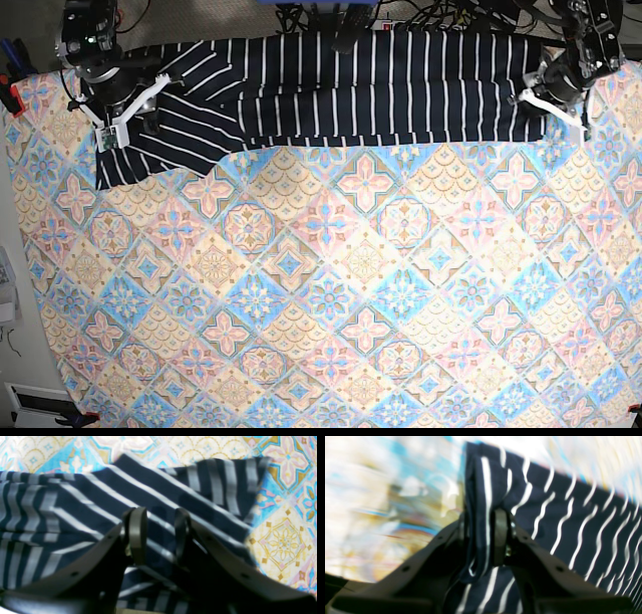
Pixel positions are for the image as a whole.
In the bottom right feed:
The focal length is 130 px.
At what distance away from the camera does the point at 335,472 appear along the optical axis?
100 mm

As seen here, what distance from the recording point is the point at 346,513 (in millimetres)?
110

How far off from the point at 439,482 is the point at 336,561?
119 mm

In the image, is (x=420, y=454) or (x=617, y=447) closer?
(x=420, y=454)

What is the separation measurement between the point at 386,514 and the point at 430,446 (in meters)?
0.07

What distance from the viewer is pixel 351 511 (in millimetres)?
111

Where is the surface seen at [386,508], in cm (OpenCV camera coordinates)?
(-8.6, -1.5, 11.5)

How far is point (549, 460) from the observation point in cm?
13.1

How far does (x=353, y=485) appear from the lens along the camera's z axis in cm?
10.5

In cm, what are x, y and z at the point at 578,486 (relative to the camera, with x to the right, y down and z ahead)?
(9.8, -4.2, 14.2)

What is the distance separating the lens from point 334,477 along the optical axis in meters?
0.10

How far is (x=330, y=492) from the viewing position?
0.10 meters

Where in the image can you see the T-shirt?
(572, 517)

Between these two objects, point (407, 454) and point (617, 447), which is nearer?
point (407, 454)

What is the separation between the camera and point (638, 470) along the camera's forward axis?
6.17 inches

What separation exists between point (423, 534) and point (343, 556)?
74mm

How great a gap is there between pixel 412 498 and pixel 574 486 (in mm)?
159
